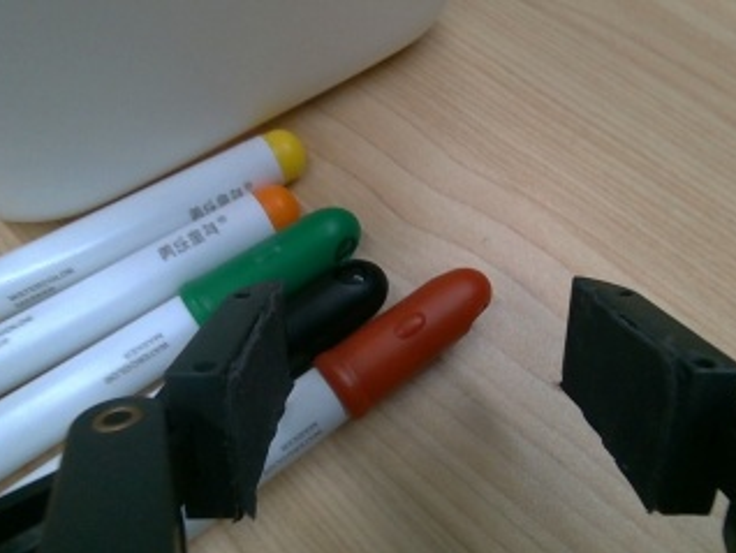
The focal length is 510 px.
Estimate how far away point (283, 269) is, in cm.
12.1
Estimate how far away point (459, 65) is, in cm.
17.3
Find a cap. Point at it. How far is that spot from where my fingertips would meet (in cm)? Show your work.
Where the fingertips would meet: at (423, 307), depth ≈ 11.2 cm
Cap: at (385, 352), depth ≈ 11.4 cm
Ahead = object depth − fingertip depth = 11.4 − 11.2 = 0.2 cm
Right of the fingertips ≈ -0.8 cm
Down from the fingertips ≈ 1.1 cm
Straight-line distance = √(ahead² + right² + down²) = √(0.2² + (-0.8)² + 1.1²) = 1.4 cm
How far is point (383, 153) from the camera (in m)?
0.156
